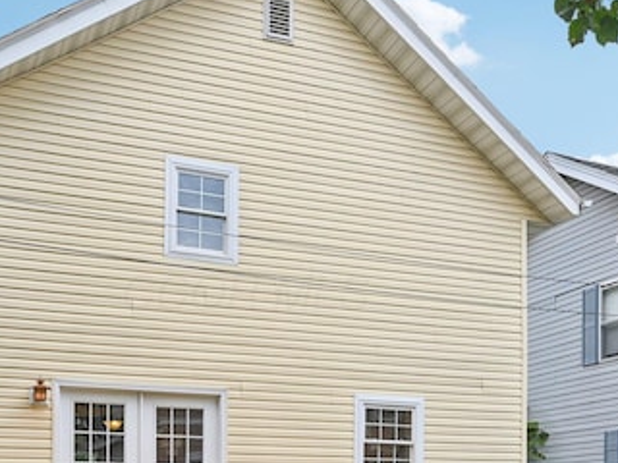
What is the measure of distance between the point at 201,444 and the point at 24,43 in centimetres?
424

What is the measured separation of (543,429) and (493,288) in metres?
6.62

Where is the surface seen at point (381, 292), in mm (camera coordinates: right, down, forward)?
(786, 667, 10967)

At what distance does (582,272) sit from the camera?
17.0 metres

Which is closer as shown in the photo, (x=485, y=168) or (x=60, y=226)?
(x=60, y=226)

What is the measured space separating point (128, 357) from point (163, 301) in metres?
0.67

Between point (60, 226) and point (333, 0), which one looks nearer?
point (60, 226)

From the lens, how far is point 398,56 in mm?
11523

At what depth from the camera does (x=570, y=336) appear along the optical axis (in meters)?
17.0

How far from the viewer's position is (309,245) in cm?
1067

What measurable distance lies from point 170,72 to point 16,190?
6.83 ft

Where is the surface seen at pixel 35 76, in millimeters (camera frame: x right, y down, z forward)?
(-2639, -1501, 9599)

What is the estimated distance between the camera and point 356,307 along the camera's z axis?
10.8 m

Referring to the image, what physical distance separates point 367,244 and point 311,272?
77 cm

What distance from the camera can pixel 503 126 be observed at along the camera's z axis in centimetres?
1146

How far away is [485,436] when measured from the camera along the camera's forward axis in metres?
11.3

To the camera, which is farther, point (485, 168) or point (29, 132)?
point (485, 168)

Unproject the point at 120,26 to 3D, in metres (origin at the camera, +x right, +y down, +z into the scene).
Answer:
(-1.91, -2.07, 10.13)

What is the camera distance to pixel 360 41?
37.7 ft

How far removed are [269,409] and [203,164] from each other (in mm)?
2607

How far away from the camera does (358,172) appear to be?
1112cm
